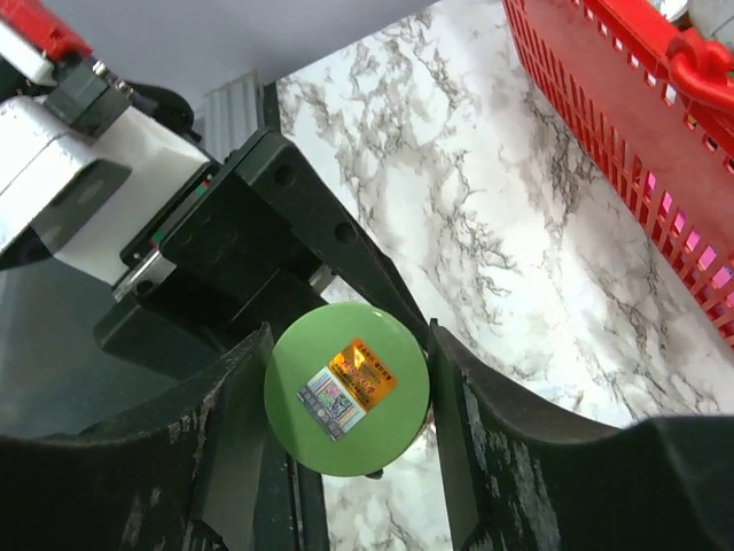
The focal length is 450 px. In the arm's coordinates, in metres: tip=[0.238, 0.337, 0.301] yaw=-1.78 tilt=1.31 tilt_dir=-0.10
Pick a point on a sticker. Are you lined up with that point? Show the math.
Sticker: at (348, 389)
Spot straight below the gripper: (351, 337)
Error right in the image ≈ 0.004 m
Error up in the image ≈ -0.020 m
Image right, in the arm's axes = (cos(yaw), sin(yaw)) = (cos(-1.78), sin(-1.78)) = (-0.208, -0.978)
Image up, in the arm's axes = (-sin(yaw), cos(yaw)) = (0.978, -0.208)
Move = error right × image right + error up × image up = 0.004 × (-0.208, -0.978) + (-0.020) × (0.978, -0.208) = (-0.020, 0.000) m
Target = tip + move = (0.238, 0.337) + (-0.020, 0.000) = (0.218, 0.337) m
Length of the move = √((-0.020)² + 0.000²) = 0.02000 m
Lined up (within 0.02 m)? 0.02000 ≥ 0.02, so no
